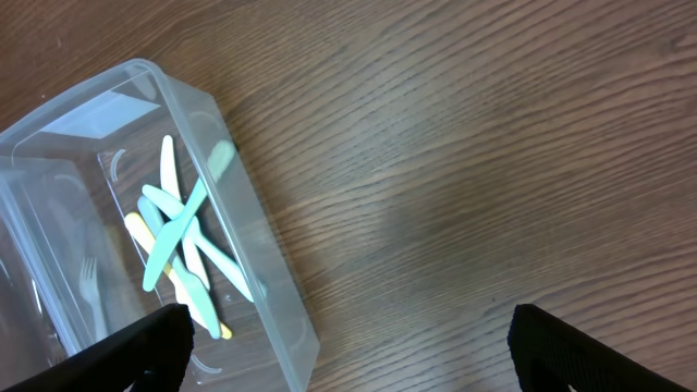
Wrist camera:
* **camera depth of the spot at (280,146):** 36 centimetres.
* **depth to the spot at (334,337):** 37 centimetres.
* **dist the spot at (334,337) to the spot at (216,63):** 31 centimetres.
